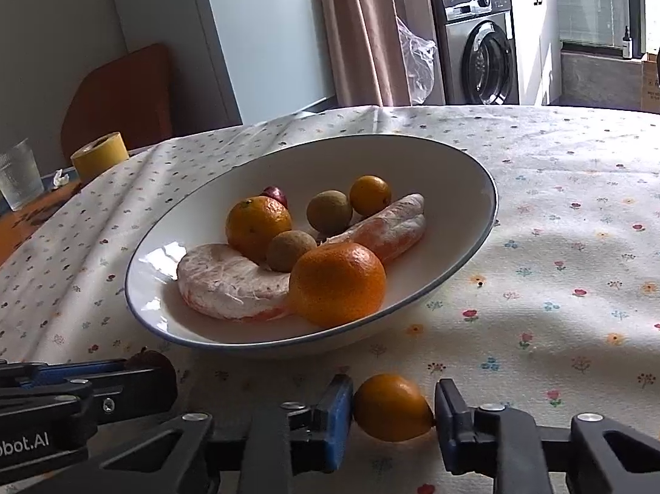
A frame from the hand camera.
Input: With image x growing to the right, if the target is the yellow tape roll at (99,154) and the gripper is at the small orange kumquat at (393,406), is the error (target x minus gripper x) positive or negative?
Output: Negative.
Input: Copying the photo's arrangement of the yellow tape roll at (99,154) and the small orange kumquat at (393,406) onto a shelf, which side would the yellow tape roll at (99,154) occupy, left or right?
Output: Left.
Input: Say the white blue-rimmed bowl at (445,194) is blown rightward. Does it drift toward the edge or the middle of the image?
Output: The edge.
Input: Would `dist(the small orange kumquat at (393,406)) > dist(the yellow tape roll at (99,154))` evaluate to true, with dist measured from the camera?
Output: No.
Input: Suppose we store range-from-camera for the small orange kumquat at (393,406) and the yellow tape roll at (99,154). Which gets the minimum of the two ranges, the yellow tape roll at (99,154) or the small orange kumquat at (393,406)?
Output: The small orange kumquat.
